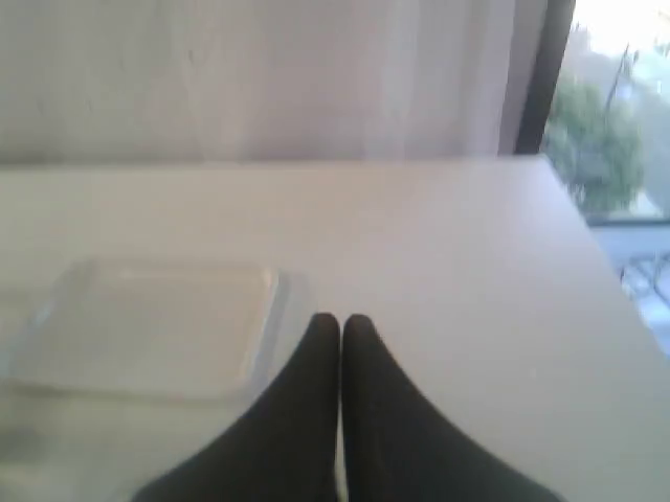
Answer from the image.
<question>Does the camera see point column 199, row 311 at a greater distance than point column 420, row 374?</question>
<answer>Yes</answer>
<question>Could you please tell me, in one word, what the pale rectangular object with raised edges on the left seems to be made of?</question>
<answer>Plastic</answer>
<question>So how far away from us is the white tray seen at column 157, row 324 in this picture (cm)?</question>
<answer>52.0 cm</answer>
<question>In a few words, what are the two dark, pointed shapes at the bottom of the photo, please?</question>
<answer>The gripper's fingers</answer>
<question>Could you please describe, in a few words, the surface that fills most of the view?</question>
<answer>A plain, pale tabletop</answer>
